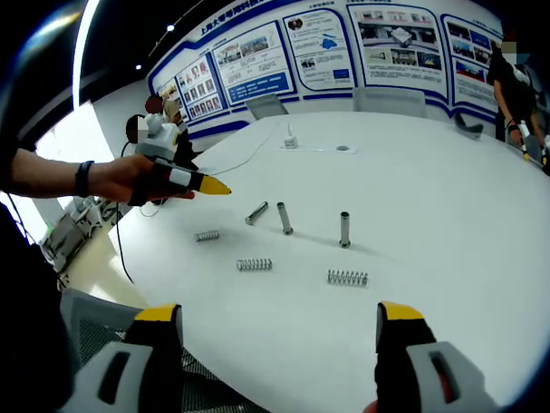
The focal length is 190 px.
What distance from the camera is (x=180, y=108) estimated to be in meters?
3.190

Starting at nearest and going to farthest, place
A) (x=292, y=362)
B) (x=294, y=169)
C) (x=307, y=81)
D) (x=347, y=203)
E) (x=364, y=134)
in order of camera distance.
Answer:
(x=292, y=362), (x=347, y=203), (x=294, y=169), (x=364, y=134), (x=307, y=81)

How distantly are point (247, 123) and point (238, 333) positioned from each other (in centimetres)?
295.9

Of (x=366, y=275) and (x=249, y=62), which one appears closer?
(x=366, y=275)

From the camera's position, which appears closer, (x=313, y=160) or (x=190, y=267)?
(x=190, y=267)

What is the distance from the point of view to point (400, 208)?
0.285m

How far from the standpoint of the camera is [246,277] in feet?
0.850

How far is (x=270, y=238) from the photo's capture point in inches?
12.23

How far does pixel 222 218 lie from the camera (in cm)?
39.3

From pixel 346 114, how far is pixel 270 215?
819mm

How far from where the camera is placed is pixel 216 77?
2.405 metres

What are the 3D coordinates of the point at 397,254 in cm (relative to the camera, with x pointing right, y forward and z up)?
(17.0, 21.9, -6.5)

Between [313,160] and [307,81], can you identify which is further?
[307,81]

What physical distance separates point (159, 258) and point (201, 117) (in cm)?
348.4

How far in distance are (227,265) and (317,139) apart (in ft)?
1.736

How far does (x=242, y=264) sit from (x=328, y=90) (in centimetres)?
223.4

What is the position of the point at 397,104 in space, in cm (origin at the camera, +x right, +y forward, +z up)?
(65.3, 77.0, 56.3)

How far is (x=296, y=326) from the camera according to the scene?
0.185m

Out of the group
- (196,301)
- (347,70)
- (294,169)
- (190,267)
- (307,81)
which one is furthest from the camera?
(307,81)

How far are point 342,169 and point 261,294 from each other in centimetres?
33.9

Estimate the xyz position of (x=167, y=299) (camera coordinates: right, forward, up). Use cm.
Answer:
(-17.9, 25.0, -15.1)

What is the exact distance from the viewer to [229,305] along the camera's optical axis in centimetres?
22.6

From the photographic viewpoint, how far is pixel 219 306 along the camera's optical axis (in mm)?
228
